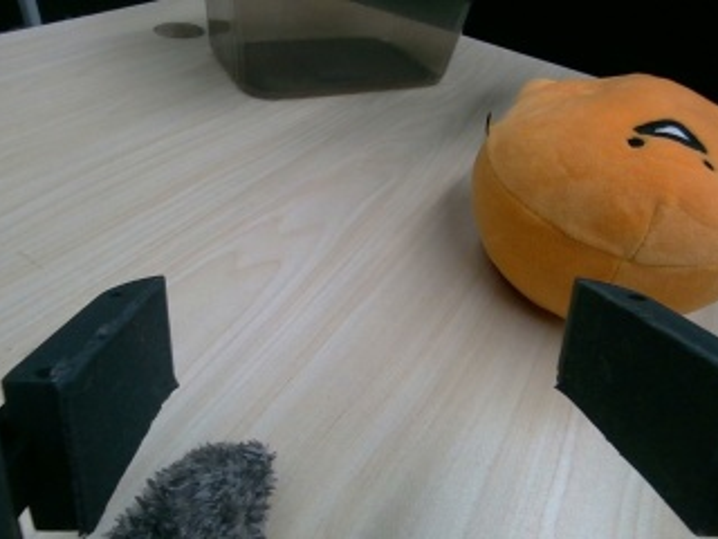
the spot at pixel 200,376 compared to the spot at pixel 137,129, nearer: The spot at pixel 200,376
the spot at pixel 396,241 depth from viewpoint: 0.277 metres
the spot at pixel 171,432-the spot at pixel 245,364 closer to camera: The spot at pixel 171,432
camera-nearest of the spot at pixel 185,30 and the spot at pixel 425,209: The spot at pixel 425,209
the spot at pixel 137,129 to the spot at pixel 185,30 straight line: 0.202 metres
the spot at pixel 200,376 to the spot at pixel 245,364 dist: 0.019 metres
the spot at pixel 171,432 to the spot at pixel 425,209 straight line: 0.194 metres
